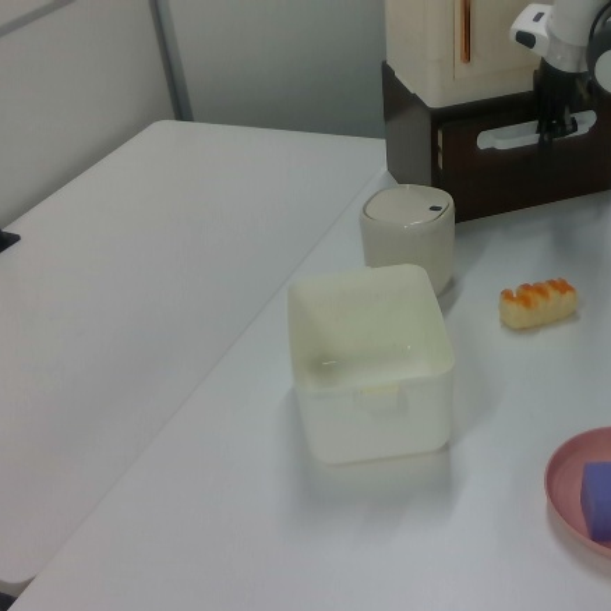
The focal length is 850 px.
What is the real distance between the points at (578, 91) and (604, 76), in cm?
17.9
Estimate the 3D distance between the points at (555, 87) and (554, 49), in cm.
6.7
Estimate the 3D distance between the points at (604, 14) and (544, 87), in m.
0.155
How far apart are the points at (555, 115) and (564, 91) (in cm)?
5.7
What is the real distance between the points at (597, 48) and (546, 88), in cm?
19.1
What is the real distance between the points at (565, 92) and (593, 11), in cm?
14.8
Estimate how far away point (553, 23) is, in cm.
114.9
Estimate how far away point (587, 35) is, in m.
1.132
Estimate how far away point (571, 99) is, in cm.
124.0
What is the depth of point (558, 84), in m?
1.216
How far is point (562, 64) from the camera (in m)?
1.178
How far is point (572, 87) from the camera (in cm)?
121.8
